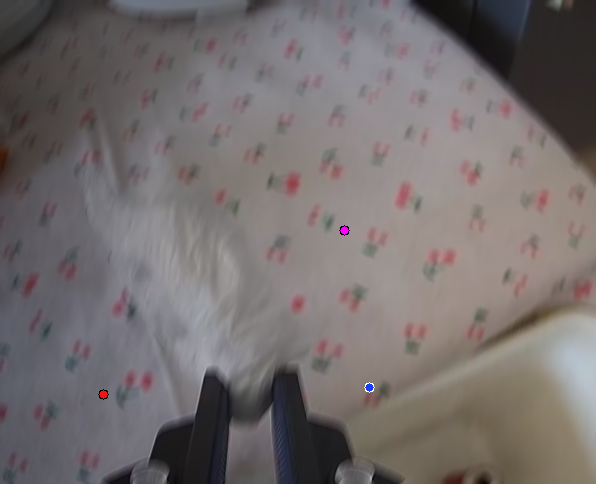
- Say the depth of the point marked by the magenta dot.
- ~21.5cm
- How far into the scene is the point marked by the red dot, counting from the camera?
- ~16.7cm
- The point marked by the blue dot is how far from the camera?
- ~17.4cm
